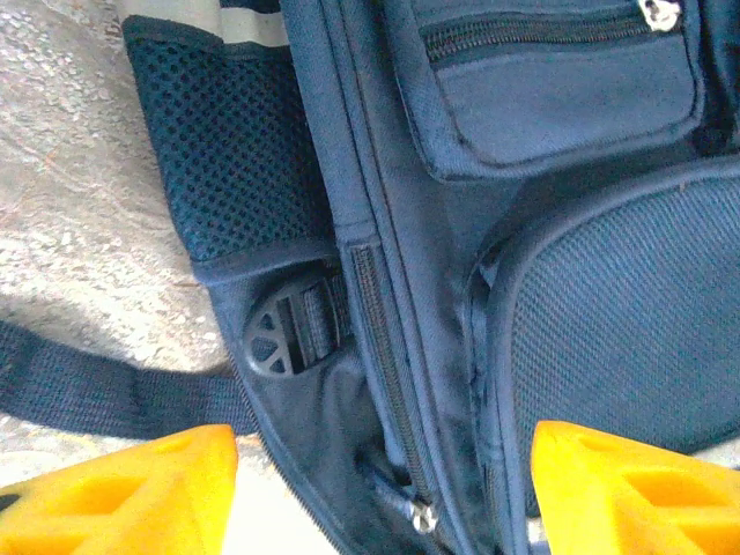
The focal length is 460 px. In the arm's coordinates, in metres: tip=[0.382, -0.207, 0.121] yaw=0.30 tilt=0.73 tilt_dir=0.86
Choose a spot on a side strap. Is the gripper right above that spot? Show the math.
Side strap: pixel (104, 387)
Going straight down, the gripper lands at: (259, 375)
Offset right in the picture ≈ -0.041 m
Offset up in the picture ≈ -0.003 m
Picture right, in the arm's axes = (cos(yaw), sin(yaw)) = (cos(0.30), sin(0.30)) = (0.955, 0.296)
Picture up, in the arm's axes = (-sin(yaw), cos(yaw)) = (-0.296, 0.955)
Move = offset right · picture right + offset up · picture up = -0.041 · (0.955, 0.296) + (-0.003) · (-0.296, 0.955) = (-0.038, -0.015) m
Goal = tip + move = (0.382, -0.207) + (-0.038, -0.015) = (0.344, -0.222) m
Distance to move = √((-0.038)² + (-0.015)²) = 0.041 m
Lined up (within 0.02 m)? 0.041 ≥ 0.02, so no
